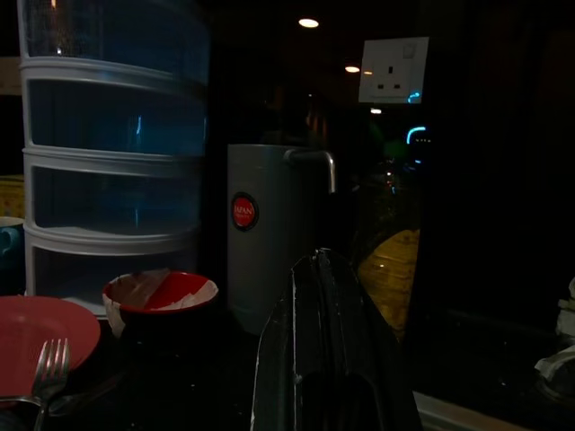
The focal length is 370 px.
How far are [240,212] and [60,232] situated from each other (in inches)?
9.05

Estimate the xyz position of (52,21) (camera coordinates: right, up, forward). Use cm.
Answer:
(-28.5, 22.1, 44.0)

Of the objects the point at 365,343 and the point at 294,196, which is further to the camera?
the point at 294,196

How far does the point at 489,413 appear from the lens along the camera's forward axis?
0.38 m

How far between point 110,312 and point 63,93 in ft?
0.93

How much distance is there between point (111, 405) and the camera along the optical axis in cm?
32.2

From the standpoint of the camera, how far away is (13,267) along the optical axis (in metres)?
0.62

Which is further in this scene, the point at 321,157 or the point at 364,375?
the point at 321,157

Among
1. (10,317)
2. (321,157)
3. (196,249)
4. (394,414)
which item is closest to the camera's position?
(394,414)

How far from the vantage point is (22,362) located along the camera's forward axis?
1.177 ft

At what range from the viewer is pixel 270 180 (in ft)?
1.45

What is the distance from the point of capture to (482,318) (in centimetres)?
46.5

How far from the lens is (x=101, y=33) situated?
1.508 ft

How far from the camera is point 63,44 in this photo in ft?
1.46

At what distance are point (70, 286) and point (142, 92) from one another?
27.7 centimetres

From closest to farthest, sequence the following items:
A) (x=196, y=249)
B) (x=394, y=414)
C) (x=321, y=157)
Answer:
(x=394, y=414) → (x=321, y=157) → (x=196, y=249)

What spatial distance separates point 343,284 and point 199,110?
0.53m

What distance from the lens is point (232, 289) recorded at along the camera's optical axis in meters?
0.48

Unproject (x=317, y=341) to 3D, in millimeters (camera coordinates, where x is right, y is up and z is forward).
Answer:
(5, -26, 70)

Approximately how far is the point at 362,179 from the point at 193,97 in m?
0.26

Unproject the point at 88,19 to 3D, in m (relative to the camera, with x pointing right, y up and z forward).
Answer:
(-0.249, 0.229, 0.451)

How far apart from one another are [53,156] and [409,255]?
0.45 meters

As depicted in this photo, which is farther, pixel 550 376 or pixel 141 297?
pixel 141 297
